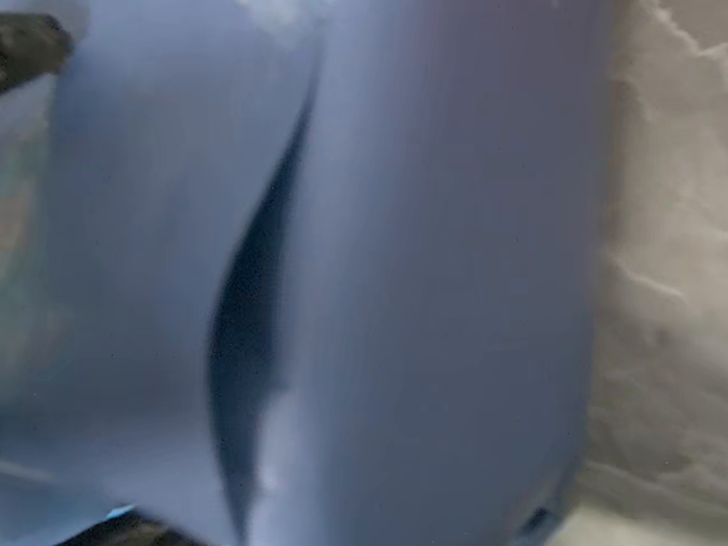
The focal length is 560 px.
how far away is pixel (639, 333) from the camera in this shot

I'd estimate 10.7 cm.

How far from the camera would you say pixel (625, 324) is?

I'd estimate 10.9 cm.

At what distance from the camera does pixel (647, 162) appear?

Close to 11.2 cm.

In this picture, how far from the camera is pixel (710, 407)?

It's roughly 9.9 cm from the lens.

